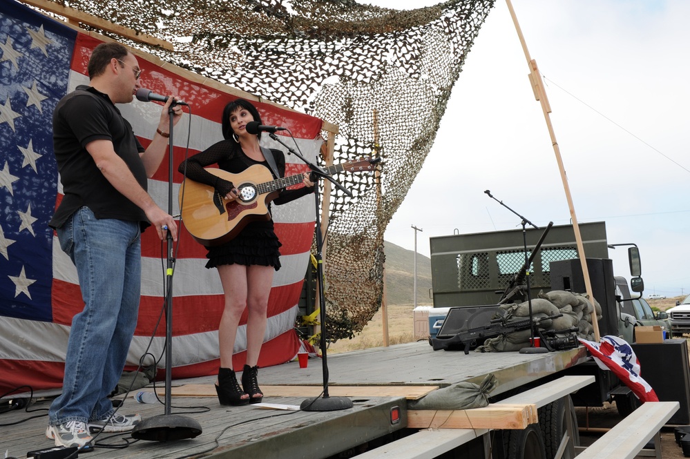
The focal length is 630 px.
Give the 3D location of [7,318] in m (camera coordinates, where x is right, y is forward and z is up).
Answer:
(-1.76, 3.26, -0.46)

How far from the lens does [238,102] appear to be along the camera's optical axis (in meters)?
3.14

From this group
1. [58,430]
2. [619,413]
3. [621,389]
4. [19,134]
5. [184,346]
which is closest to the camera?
[58,430]

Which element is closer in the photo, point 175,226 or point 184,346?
point 175,226

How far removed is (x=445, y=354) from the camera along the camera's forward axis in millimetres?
4891

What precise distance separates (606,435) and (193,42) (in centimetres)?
375

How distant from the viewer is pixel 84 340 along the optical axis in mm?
2146

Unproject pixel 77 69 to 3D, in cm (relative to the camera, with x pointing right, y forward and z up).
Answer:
(-156, 366, 93)

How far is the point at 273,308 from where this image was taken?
16.6 feet

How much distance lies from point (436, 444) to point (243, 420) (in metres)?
0.70

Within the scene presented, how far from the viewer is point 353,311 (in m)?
5.69

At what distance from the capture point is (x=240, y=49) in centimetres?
482

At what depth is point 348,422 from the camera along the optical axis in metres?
2.22

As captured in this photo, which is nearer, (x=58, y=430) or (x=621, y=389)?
(x=58, y=430)

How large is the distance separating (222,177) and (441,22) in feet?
9.97

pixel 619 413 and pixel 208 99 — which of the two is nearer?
pixel 208 99

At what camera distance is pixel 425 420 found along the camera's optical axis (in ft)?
8.44

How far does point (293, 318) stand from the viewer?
5336 millimetres

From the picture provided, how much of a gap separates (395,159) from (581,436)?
3.22 metres

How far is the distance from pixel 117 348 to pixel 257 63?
3.06 metres

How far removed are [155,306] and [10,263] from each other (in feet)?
3.31

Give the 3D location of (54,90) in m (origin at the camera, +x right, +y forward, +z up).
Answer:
(-1.63, 3.53, 0.78)

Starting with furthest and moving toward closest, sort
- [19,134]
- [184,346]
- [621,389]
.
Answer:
[621,389]
[184,346]
[19,134]
